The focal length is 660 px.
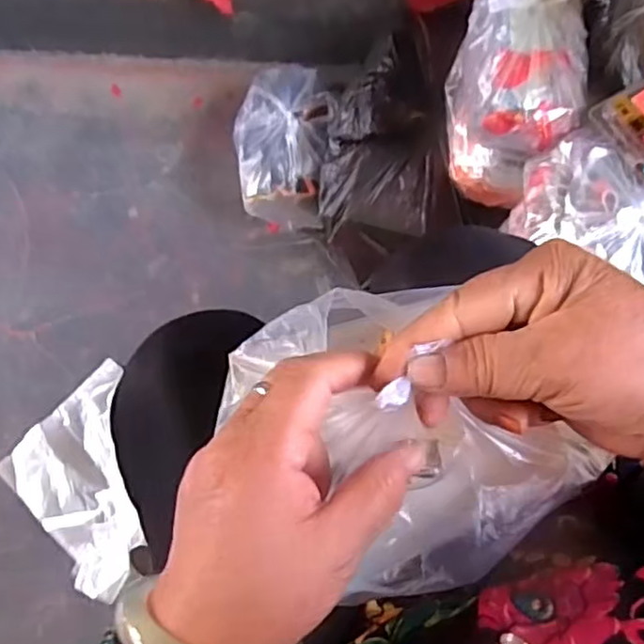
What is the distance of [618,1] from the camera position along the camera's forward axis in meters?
0.601

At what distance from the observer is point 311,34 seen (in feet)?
2.738

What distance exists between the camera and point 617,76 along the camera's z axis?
0.601 metres

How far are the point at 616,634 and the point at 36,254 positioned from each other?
84.3cm

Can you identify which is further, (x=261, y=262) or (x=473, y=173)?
(x=261, y=262)

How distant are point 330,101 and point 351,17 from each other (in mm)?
105

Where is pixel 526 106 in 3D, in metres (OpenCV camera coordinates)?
(0.176, -0.179, 0.572)

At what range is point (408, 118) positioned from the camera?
69.6cm

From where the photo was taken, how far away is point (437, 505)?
0.293 metres

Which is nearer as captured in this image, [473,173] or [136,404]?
[136,404]

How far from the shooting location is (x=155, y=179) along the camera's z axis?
0.905m

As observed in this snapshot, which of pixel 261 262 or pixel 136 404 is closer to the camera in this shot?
pixel 136 404

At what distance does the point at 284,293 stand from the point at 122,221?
228 millimetres

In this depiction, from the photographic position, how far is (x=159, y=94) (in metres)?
0.940

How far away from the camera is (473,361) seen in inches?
9.20

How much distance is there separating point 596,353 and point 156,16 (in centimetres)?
79.4

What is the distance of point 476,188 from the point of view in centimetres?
67.4

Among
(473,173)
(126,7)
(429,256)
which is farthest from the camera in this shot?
(126,7)

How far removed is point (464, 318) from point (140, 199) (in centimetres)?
73.1

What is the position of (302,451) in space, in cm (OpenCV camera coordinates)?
(-0.6, 4.7, 22.9)

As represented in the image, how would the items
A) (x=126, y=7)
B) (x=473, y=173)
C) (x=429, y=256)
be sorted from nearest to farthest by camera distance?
(x=429, y=256) < (x=473, y=173) < (x=126, y=7)

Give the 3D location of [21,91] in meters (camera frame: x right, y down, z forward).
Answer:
(-0.405, -0.305, 0.963)

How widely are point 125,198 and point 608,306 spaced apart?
0.775m
